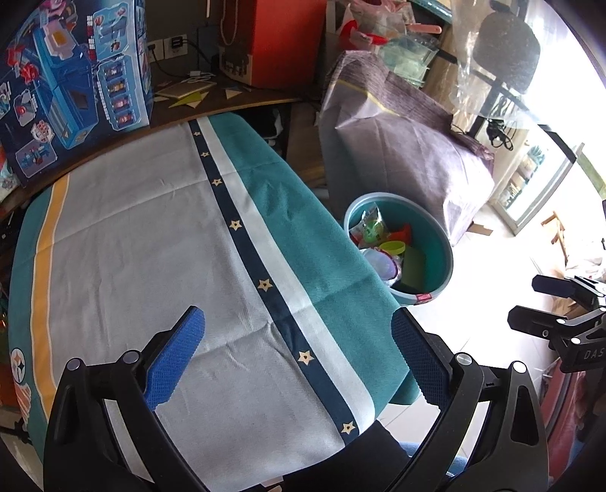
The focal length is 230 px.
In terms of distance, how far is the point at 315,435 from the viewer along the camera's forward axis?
0.165 metres

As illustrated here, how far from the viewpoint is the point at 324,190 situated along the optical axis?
3.052 feet

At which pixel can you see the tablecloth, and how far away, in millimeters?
(151, 246), 259 millimeters

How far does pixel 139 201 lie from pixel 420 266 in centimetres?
53.0

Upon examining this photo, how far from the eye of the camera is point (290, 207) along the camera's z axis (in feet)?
1.047

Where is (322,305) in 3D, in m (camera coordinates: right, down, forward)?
(0.028, 0.065, 0.248)

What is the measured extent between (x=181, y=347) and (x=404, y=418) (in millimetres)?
803

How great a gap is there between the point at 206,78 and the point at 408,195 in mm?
700

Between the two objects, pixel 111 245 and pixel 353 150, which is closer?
pixel 111 245

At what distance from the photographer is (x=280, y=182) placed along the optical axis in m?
0.345

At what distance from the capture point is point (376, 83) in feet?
1.486

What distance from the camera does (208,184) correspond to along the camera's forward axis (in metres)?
0.328

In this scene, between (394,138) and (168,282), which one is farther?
(394,138)

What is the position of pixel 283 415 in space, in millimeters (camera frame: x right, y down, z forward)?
(-12, 160, 176)

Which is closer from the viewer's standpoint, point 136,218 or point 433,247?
point 136,218

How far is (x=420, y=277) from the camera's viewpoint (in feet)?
1.387

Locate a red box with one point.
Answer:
(280,38)

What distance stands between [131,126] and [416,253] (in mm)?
682

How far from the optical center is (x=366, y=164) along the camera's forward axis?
0.508 metres
